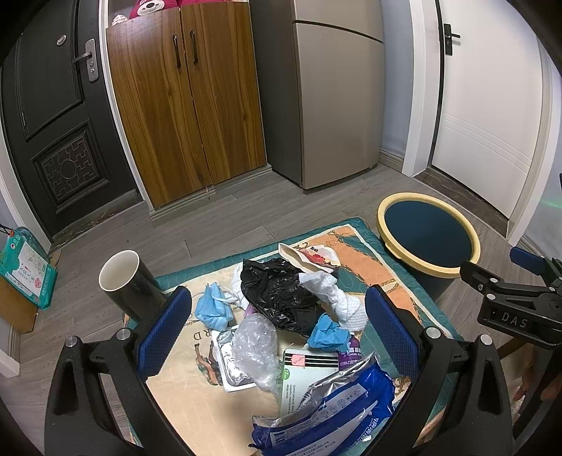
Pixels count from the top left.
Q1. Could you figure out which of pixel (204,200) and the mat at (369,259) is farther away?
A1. Between the mat at (369,259) and pixel (204,200), the one that lies farther from the camera is pixel (204,200).

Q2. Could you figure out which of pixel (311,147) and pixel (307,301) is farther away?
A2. Between pixel (307,301) and pixel (311,147), the one that lies farther from the camera is pixel (311,147).

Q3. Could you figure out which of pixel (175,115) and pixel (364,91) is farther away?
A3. Between pixel (364,91) and pixel (175,115), the one that lies farther from the camera is pixel (364,91).

